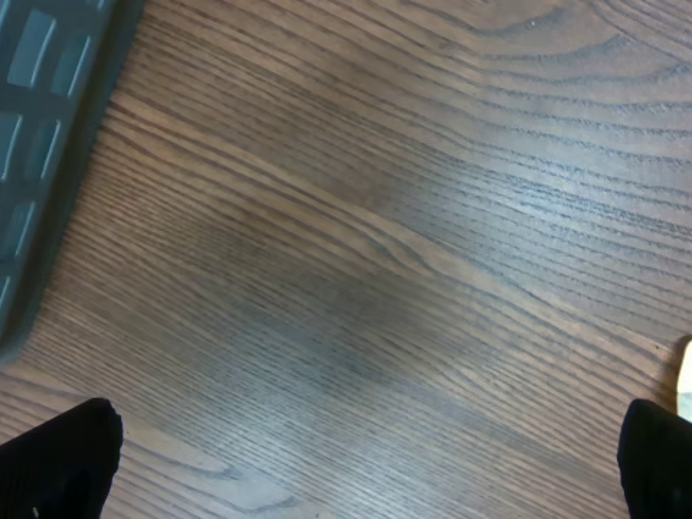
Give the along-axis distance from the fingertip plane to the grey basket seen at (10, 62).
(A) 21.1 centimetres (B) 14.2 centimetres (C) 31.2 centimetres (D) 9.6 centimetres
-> (D)
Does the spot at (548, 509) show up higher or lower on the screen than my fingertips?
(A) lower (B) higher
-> (A)
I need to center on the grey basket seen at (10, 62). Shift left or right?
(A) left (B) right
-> (A)
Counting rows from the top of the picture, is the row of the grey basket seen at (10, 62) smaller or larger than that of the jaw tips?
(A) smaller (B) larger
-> (A)
